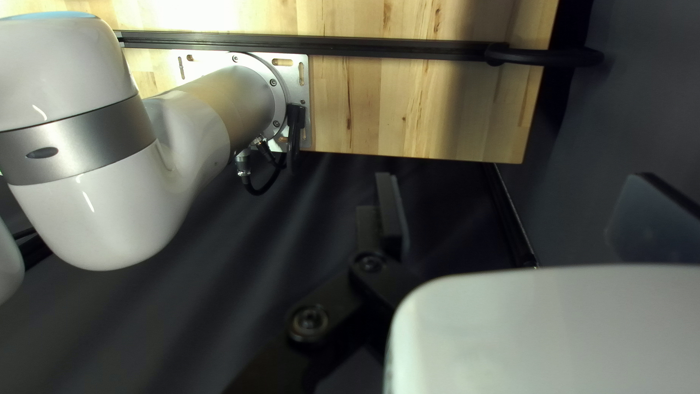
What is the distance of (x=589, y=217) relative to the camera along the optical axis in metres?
0.505

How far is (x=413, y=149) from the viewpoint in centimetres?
52.8

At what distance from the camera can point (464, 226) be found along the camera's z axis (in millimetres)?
761

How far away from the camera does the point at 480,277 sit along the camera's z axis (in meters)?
0.078

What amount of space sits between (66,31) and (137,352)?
1.371 feet

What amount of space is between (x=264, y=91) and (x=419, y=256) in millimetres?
382

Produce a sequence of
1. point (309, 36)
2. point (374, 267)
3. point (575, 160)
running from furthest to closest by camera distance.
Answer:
point (575, 160) → point (309, 36) → point (374, 267)

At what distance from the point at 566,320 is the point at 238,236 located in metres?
0.703

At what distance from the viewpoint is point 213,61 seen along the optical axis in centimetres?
51.0

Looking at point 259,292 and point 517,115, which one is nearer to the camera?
point 517,115

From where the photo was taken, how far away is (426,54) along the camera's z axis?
0.460 m

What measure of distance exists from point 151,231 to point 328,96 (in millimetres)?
298

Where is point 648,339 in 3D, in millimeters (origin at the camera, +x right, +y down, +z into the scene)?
(50, 24, 64)

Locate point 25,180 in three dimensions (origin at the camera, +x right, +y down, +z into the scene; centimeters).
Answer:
(-20.9, -0.9, 25.2)

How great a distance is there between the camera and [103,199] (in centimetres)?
26.3

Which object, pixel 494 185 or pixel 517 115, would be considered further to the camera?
pixel 494 185

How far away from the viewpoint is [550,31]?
431mm

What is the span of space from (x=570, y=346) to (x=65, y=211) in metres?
0.304

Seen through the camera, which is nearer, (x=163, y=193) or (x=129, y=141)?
(x=129, y=141)

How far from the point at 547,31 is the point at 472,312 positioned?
18.17 inches

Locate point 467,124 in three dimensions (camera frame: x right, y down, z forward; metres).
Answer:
(0.156, -0.091, 0.500)

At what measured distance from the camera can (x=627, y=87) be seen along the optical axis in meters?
0.434

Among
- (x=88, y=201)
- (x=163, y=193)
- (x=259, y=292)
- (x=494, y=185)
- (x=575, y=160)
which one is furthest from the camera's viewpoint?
(x=494, y=185)
